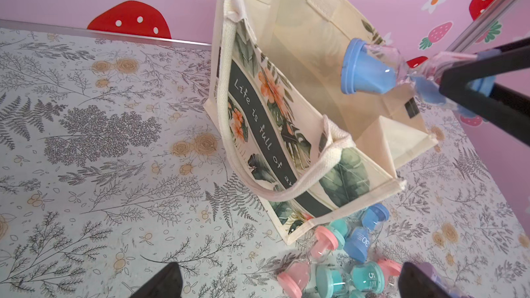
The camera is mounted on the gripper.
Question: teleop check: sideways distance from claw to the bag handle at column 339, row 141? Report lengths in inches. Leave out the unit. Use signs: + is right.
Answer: +1.5

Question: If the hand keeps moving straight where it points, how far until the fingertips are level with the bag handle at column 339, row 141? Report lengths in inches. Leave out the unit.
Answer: 3.9

